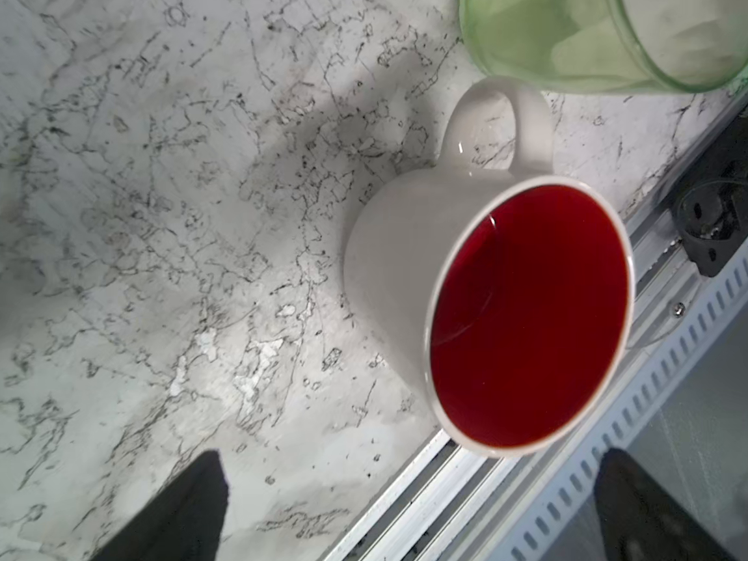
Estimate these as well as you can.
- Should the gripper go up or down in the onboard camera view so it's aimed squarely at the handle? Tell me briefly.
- Per the wrist feed, pointing the jaws at the handle needs a move up.
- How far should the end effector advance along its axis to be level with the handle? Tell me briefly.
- Along the tool axis, the handle sits beyond the tool tip by 78 mm.
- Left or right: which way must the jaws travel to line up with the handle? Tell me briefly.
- For alignment with the handle, the direction of travel is right.
